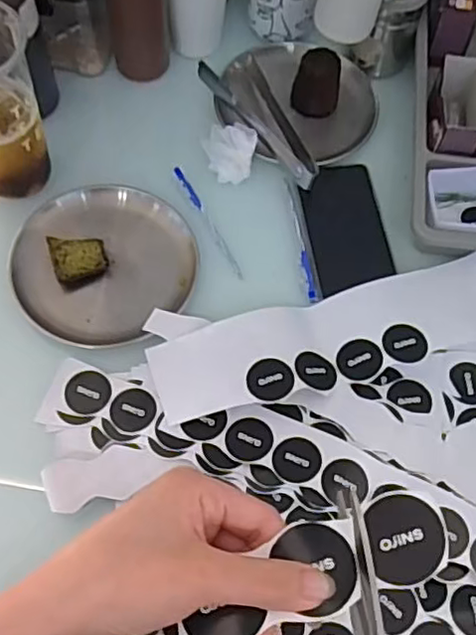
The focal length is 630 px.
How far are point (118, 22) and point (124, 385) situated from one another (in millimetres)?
353

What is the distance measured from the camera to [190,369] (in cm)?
52.6

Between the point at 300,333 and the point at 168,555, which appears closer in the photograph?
the point at 168,555

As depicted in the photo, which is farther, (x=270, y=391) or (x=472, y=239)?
(x=472, y=239)

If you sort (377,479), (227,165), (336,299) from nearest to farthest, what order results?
(377,479), (336,299), (227,165)

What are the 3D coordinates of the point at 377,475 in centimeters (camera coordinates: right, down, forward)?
(11.0, 12.6, 49.4)

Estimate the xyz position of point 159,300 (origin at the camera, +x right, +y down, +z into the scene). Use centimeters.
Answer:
(-7.2, -1.4, 58.3)

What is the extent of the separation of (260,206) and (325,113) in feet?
0.45

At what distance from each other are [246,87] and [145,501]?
52.0cm

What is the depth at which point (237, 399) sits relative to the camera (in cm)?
51.1

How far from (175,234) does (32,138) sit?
0.476 ft

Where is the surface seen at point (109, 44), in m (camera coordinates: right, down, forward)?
(-0.130, -0.274, 0.672)

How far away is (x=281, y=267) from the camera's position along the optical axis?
593 mm

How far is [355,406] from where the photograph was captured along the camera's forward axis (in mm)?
522

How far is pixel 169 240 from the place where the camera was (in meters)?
0.58

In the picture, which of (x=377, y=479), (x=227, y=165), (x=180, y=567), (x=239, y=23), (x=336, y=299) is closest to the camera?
(x=180, y=567)

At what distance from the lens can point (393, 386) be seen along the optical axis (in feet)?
1.78

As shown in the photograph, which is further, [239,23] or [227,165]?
[239,23]

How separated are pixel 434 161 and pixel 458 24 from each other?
17.1cm

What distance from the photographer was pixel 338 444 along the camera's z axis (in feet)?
1.64

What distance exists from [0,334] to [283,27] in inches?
16.88

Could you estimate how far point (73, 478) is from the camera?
48.3 cm

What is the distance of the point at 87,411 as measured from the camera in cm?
52.5
